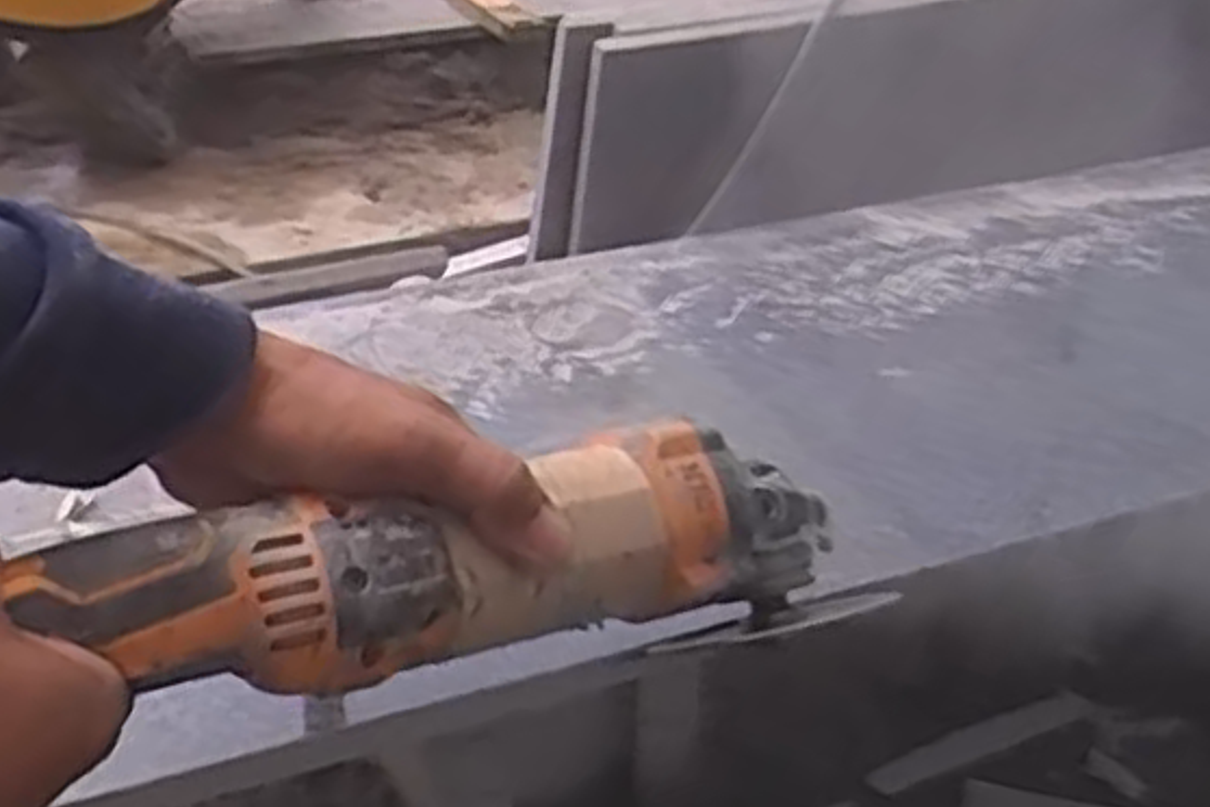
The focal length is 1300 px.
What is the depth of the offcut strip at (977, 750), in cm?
77.1
